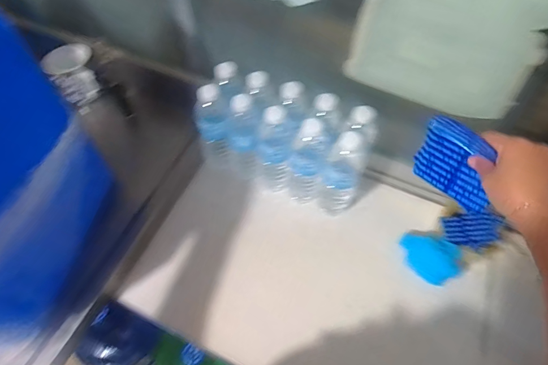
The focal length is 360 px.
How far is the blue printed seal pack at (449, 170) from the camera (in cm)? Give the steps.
Endpoints: (417, 151), (490, 204)
Actual span: about 11.6 cm
Span in the image = sqrt((490 - 417)^2 + (204 - 151)^2) = 90 px
Distance from the camera = focal length * actual span / span in the image = 360 * 11.6 / 90 = 46.4 cm
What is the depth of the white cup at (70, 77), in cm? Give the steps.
Endpoints: (56, 47), (97, 99)
Actual span: about 14.8 cm
Span in the image = sqrt((97 - 56)^2 + (99 - 47)^2) = 66 px
Distance from the camera = focal length * actual span / span in the image = 360 * 14.8 / 66 = 80.7 cm
